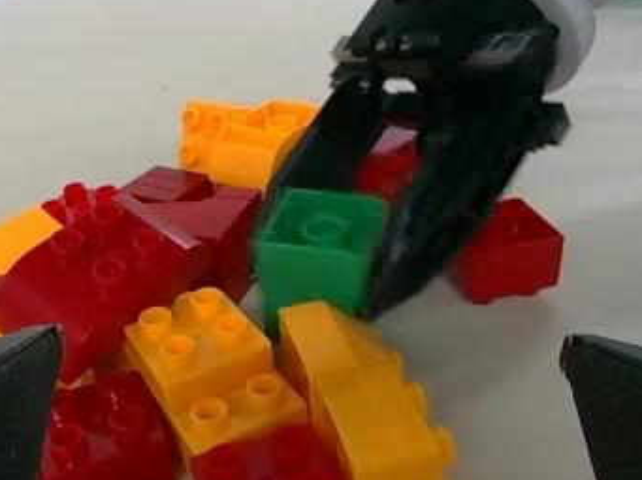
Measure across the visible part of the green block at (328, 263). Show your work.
Physical size ~ 3.4 cm
Edge pixels: (254, 260), (373, 265)
Size in the image = sqrt((373 - 254)**2 + (265 - 260)**2) = 119 px
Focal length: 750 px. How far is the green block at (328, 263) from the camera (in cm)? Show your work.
Distance from the camera = focal length * physical size / size in the image = 750 * 3.4 / 119 = 21.4 cm
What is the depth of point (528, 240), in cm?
22.7
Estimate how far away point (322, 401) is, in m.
0.18
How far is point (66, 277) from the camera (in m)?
0.20
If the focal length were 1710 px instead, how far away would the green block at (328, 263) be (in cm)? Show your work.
Distance from the camera = focal length * physical size / size in the image = 1710 * 3.4 / 119 = 48.9 cm
